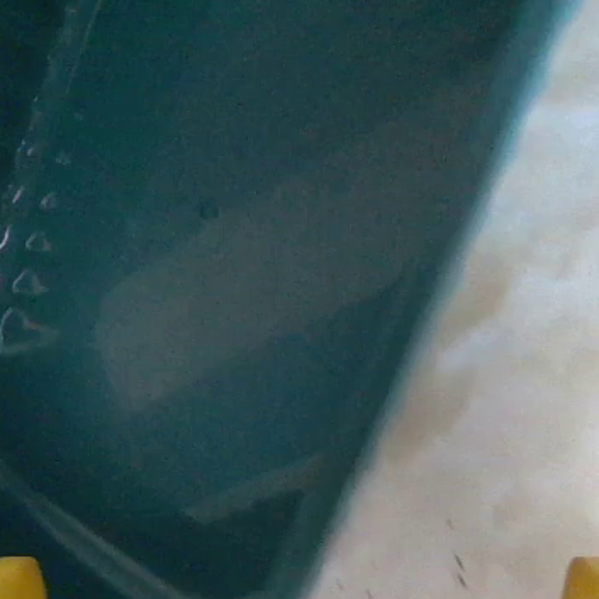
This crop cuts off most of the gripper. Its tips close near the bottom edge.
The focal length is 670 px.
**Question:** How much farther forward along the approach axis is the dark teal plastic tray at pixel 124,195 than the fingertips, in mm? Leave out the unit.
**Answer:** 125

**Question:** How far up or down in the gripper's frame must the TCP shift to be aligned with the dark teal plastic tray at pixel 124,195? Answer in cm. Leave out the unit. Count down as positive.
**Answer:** -2.6

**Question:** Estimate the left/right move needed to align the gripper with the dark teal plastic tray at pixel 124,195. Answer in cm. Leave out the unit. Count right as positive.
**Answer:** -5.1

